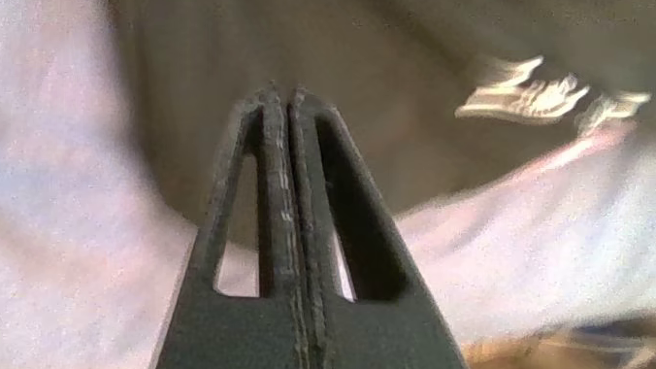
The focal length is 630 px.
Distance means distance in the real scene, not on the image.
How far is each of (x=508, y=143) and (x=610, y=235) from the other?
20.8 cm

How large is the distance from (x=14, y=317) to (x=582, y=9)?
333 millimetres

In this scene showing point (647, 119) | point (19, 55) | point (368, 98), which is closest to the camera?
point (19, 55)

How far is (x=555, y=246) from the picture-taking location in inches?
19.40

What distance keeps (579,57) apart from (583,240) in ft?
0.580

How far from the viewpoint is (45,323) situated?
0.900 ft

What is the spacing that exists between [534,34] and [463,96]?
2.13 inches

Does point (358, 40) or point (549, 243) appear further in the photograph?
point (549, 243)

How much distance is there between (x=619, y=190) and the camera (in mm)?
499

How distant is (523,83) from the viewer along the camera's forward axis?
0.360 meters

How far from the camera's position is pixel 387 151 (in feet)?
1.073

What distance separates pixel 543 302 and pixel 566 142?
193mm

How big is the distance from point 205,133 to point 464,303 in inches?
10.91

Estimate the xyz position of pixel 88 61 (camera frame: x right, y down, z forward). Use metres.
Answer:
(-0.095, -0.049, 0.237)

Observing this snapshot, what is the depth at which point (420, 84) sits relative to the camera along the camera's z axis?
32.5cm

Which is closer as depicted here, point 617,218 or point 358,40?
point 358,40

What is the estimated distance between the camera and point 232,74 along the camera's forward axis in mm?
262

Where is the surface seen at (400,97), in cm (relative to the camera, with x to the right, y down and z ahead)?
(3.4, -4.4, 32.0)

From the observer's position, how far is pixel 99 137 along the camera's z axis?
249 millimetres

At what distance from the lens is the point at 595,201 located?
1.607 feet

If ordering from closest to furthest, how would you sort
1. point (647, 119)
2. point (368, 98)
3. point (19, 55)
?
point (19, 55), point (368, 98), point (647, 119)

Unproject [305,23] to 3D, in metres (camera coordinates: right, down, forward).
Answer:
(-0.011, -0.070, 0.273)

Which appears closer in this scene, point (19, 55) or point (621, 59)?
point (19, 55)
